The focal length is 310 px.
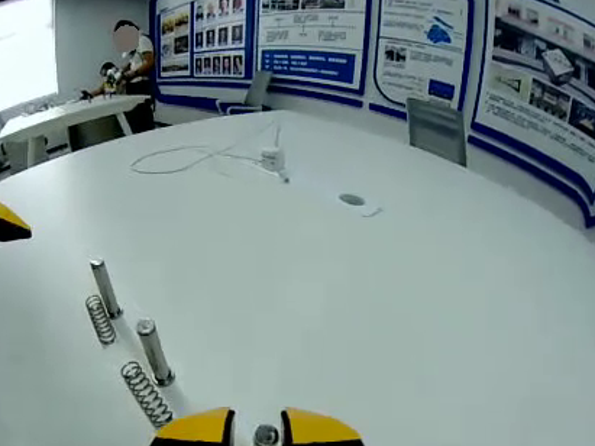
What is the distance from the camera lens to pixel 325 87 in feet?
7.697

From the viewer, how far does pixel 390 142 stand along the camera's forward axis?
0.925m

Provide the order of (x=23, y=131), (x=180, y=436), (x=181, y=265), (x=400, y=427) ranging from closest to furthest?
(x=180, y=436)
(x=400, y=427)
(x=181, y=265)
(x=23, y=131)

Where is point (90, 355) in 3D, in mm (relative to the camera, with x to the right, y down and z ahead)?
(-160, 99, 181)

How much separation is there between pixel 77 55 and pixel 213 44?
2112 mm

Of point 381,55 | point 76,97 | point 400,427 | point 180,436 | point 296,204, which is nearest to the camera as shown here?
point 180,436

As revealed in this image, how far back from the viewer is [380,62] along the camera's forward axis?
196.6 cm

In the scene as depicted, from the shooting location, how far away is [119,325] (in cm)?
21.4

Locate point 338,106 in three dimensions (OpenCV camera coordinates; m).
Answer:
(0.343, -0.948, 2.345)

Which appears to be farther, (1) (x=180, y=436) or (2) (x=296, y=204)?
(2) (x=296, y=204)

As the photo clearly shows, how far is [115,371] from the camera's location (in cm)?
17.5

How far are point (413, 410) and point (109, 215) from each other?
1.406ft

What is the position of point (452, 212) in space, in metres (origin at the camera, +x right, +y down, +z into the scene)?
(0.281, -0.028, 0.506)

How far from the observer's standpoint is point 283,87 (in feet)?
8.579

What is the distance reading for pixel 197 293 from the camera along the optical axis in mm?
261

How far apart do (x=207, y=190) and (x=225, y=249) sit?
0.169 meters

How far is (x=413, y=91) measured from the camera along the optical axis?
1.896 meters

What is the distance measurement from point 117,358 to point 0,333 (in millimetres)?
143

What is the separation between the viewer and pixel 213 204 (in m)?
0.419

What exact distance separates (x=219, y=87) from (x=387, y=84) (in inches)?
77.11

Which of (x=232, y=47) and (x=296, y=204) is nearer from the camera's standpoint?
(x=296, y=204)

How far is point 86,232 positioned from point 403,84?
2.146 m

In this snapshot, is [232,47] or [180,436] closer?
[180,436]
